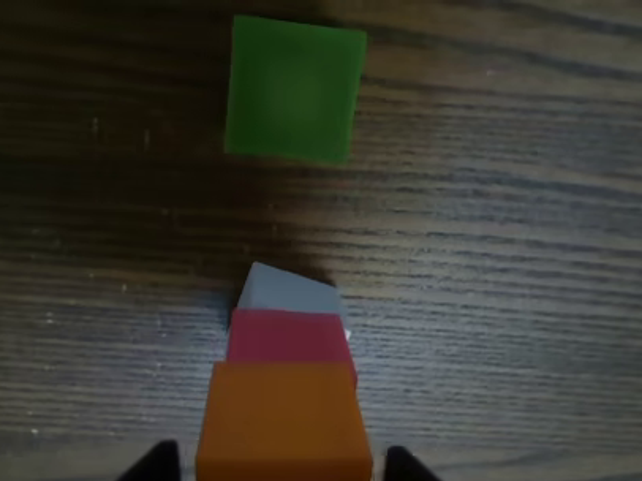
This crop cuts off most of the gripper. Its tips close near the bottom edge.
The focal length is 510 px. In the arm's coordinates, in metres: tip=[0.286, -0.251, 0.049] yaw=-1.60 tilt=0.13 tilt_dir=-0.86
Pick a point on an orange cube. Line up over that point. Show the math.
Orange cube: pixel (283, 461)
Going straight down, the gripper lands at: (276, 475)
Offset right in the picture ≈ 0.001 m
Offset up in the picture ≈ 0.016 m
Picture right, in the arm's axes = (cos(yaw), sin(yaw)) = (cos(-1.60), sin(-1.60)) = (-0.029, -1.000)
Picture up, in the arm's axes = (-sin(yaw), cos(yaw)) = (1.000, -0.029)
Move = offset right × picture right + offset up × picture up = 0.001 × (-0.029, -1.000) + 0.016 × (1.000, -0.029) = (0.016, -0.001) m
Goal = tip + move = (0.286, -0.251) + (0.016, -0.001) = (0.302, -0.252) m
Distance to move = √(0.016² + (-0.001)²) = 0.016 m
Already lined up (within 0.02 m)? 0.016 < 0.02, so yes
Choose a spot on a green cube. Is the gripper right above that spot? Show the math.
Green cube: pixel (298, 60)
Going straight down, the gripper lands at: (276, 475)
Offset right in the picture ≈ 0.006 m
Offset up in the picture ≈ 0.072 m
Picture right, in the arm's axes = (cos(yaw), sin(yaw)) = (cos(-1.60), sin(-1.60)) = (-0.029, -1.000)
Picture up, in the arm's axes = (-sin(yaw), cos(yaw)) = (1.000, -0.029)
Move = offset right × picture right + offset up × picture up = 0.006 × (-0.029, -1.000) + 0.072 × (1.000, -0.029) = (0.072, -0.008) m
Goal = tip + move = (0.286, -0.251) + (0.072, -0.008) = (0.358, -0.259) m
Distance to move = √(0.072² + (-0.008)²) = 0.072 m
Lined up (within 0.02 m)? 0.072 ≥ 0.02, so no
